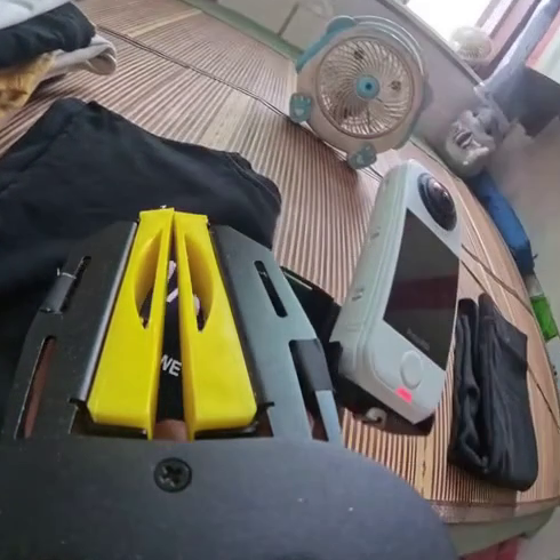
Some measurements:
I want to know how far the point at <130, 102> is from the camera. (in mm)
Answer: around 410 mm
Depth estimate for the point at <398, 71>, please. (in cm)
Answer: around 62.7 cm
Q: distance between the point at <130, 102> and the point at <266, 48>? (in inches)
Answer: around 37.1 in
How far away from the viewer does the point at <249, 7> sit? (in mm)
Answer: around 1234 mm
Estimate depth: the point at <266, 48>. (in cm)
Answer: around 107.6 cm
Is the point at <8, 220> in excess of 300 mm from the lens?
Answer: no
